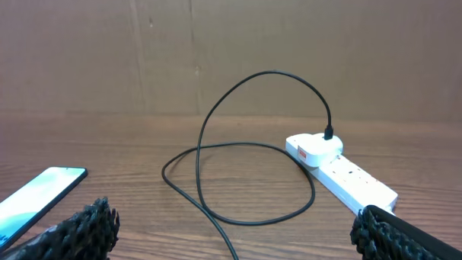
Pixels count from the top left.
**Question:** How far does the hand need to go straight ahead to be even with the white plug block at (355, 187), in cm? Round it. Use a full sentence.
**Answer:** The axial distance from the jaws to the white plug block at (355, 187) is 20 cm.

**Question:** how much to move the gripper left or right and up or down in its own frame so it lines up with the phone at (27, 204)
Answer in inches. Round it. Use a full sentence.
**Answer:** The sideways and vertical offset from the gripper's axis to the phone at (27, 204) is 12 in to the left and 7 in down.

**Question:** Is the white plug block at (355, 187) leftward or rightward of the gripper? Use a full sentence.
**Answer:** For alignment with the white plug block at (355, 187), the direction of travel is right.

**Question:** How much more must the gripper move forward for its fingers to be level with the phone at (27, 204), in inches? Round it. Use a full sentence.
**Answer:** Along where the gripper points, the separation between its tips and the phone at (27, 204) is 8 in.

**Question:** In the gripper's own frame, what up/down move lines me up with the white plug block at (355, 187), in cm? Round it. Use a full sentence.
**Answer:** For the arm to point straight at the white plug block at (355, 187), its up/down shift in the gripper frame is 15 cm down.

